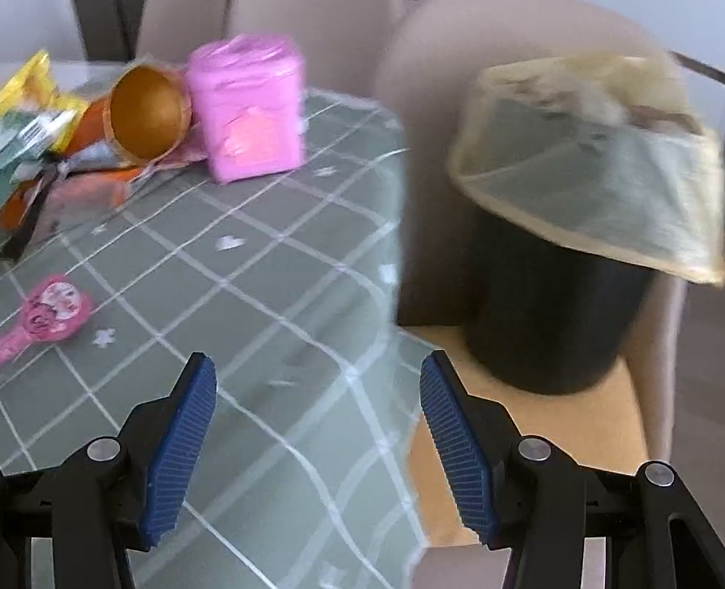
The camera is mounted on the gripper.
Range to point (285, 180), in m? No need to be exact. The camera is 0.32 metres from point (285, 180).
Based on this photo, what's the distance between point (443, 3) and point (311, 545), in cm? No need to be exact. I get 49 centimetres.
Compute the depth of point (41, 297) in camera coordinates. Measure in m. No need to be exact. Roughly 0.22 metres from the viewpoint.
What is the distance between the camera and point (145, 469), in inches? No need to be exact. Approximately 3 inches.
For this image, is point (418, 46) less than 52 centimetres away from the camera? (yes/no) yes
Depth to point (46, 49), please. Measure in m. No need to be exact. About 1.51 metres from the camera.
